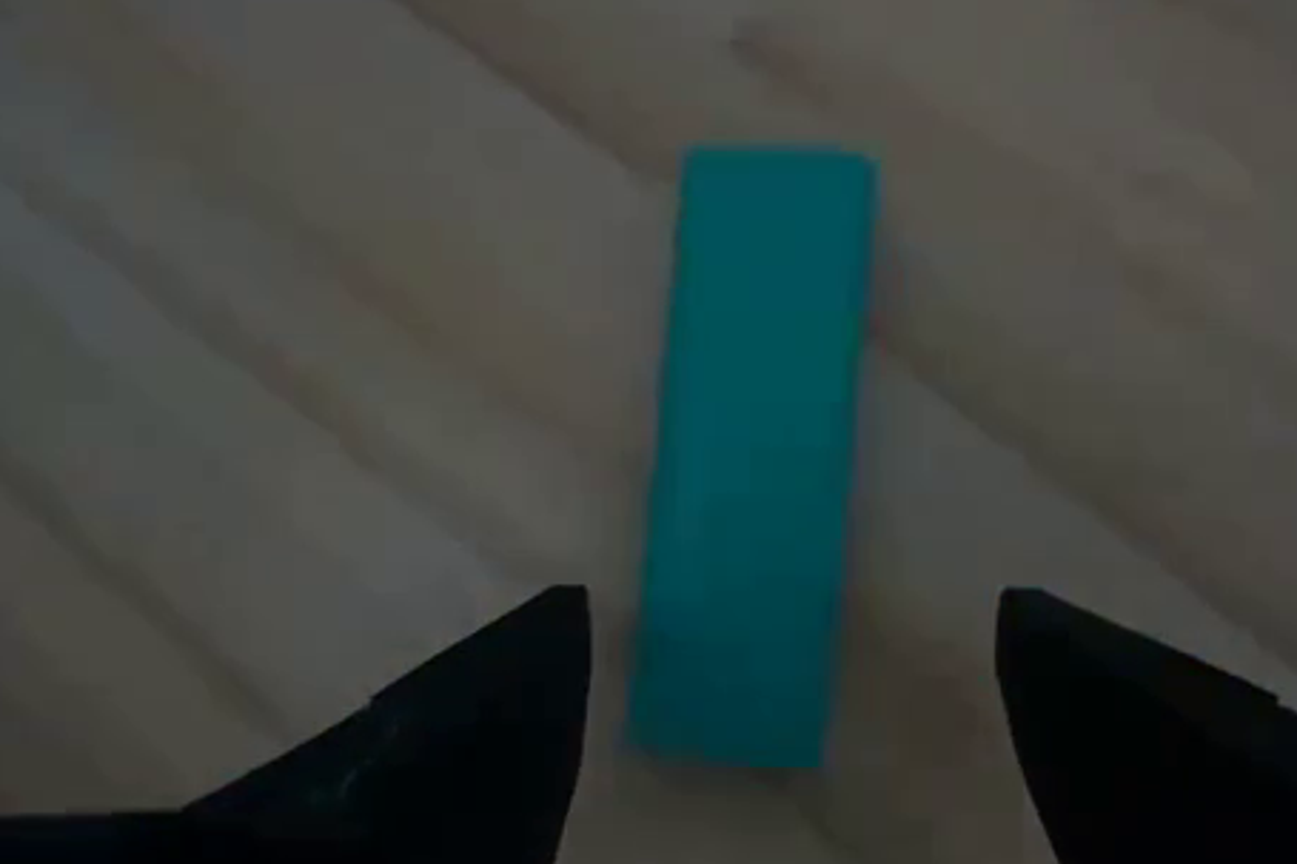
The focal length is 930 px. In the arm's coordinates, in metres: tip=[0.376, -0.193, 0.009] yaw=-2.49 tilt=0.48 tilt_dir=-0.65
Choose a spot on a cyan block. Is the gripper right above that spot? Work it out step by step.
Cyan block: pixel (759, 454)
Going straight down, the gripper lands at: (804, 617)
Offset right in the picture ≈ -0.006 m
Offset up in the picture ≈ 0.021 m
Picture right, in the arm's axes = (cos(yaw), sin(yaw)) = (cos(-2.49), sin(-2.49)) = (-0.795, -0.606)
Picture up, in the arm's axes = (-sin(yaw), cos(yaw)) = (0.606, -0.795)
Move = offset right * picture right + offset up * picture up = -0.006 * (-0.795, -0.606) + 0.021 * (0.606, -0.795) = (0.017, -0.013) m
Goal = tip + move = (0.376, -0.193) + (0.017, -0.013) = (0.393, -0.206) m
Distance to move = sqrt(0.017^2 + (-0.013)^2) = 0.021 m
Lined up (within 0.02 m)? 0.021 >= 0.02, so no
